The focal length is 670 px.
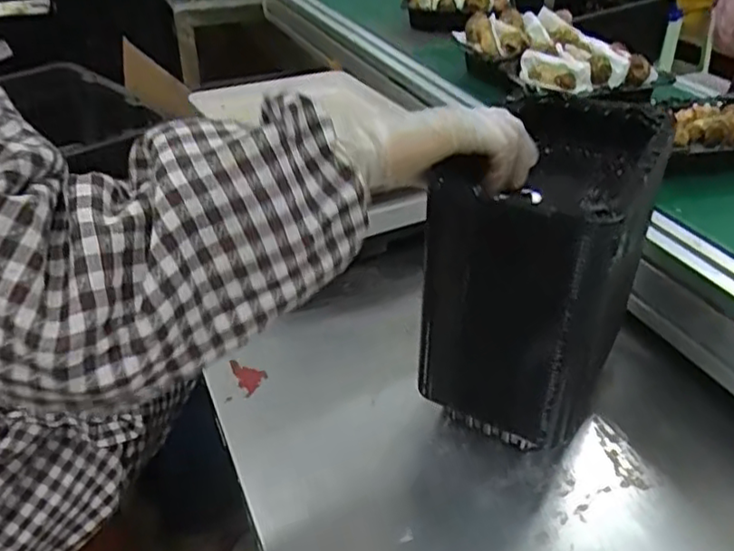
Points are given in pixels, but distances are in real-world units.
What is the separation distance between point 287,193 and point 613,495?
350 millimetres

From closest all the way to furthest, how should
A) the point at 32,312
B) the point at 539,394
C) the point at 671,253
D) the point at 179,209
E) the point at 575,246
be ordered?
1. the point at 32,312
2. the point at 179,209
3. the point at 575,246
4. the point at 539,394
5. the point at 671,253

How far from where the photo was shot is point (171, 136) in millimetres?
365

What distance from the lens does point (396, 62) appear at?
1054 mm

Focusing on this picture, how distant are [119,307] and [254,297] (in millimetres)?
73

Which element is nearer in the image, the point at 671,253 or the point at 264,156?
the point at 264,156

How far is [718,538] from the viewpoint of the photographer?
500 mm

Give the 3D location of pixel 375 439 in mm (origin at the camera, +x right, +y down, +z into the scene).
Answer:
(7, 133, 544)

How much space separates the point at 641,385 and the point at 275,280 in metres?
0.395

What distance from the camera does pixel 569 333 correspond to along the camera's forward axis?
464 millimetres

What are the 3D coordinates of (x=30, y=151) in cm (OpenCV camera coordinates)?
(-16.9, -6.2, 33.5)

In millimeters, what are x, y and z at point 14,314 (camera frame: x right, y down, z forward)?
(-160, 18, 303)

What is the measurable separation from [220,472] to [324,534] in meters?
0.515

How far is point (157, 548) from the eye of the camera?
93.3cm

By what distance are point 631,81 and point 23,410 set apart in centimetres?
75.2

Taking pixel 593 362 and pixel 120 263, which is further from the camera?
pixel 593 362

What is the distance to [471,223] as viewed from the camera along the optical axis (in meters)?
0.463

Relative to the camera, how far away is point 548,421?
1.666ft

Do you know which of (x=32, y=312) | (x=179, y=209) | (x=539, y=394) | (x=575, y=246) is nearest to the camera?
(x=32, y=312)

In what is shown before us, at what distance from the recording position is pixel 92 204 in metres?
0.331

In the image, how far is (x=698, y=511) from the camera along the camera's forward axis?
0.521m

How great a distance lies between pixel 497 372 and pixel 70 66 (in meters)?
0.879

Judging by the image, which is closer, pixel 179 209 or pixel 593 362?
pixel 179 209
